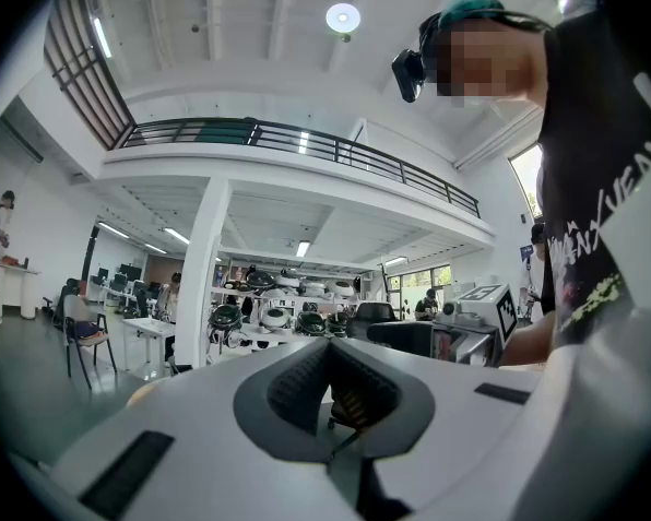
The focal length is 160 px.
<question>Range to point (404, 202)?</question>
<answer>2.23m</answer>
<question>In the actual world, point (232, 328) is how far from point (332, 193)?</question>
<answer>1.86m</answer>
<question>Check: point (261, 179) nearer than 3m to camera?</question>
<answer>Yes</answer>
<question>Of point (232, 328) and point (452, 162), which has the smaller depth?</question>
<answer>Point (232, 328)</answer>
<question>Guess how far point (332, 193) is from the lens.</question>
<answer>1.91m</answer>
